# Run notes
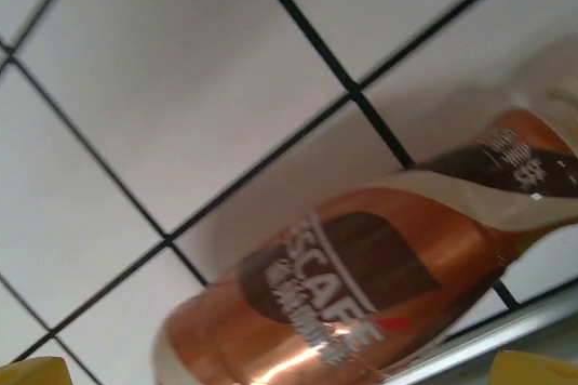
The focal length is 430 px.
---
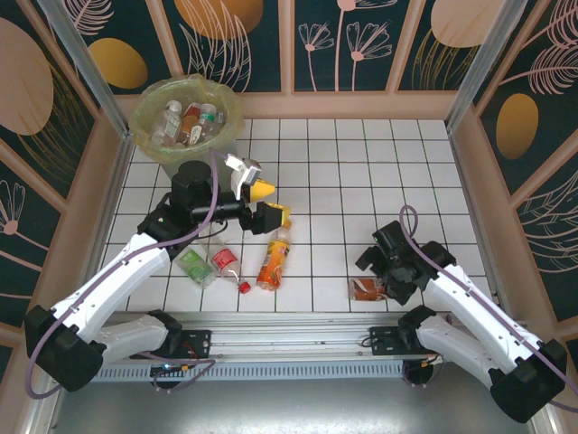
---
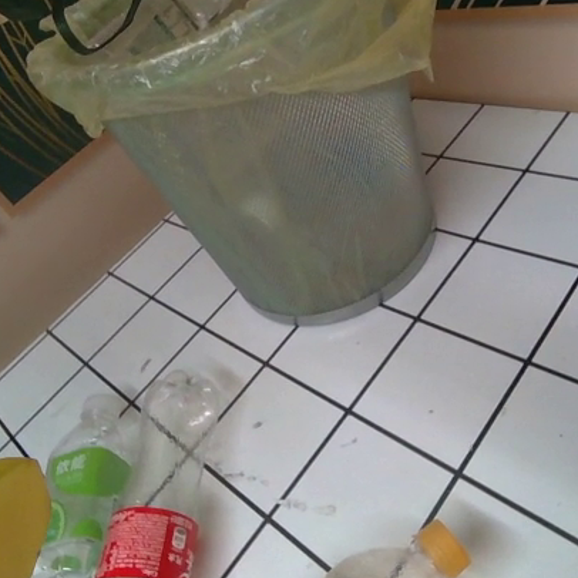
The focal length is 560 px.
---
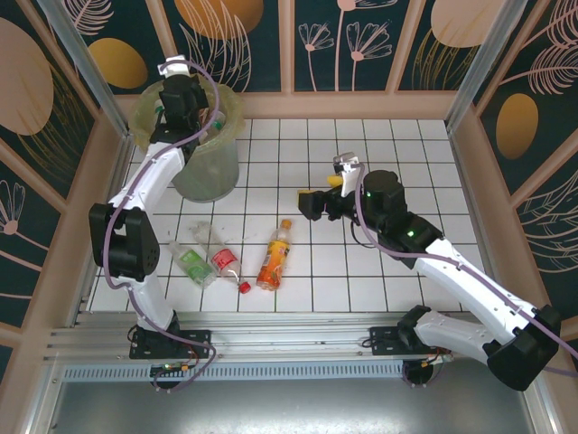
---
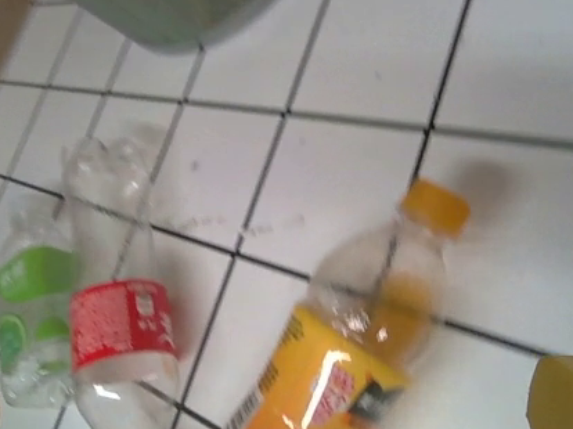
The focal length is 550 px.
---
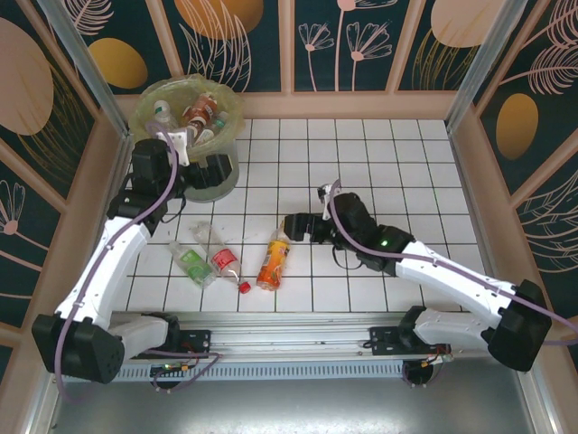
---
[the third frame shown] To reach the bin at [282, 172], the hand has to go left.
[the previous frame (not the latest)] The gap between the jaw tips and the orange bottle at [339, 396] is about 5.8 in.
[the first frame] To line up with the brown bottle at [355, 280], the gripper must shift right.
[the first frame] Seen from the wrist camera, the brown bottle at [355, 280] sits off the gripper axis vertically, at 0.3 in up.
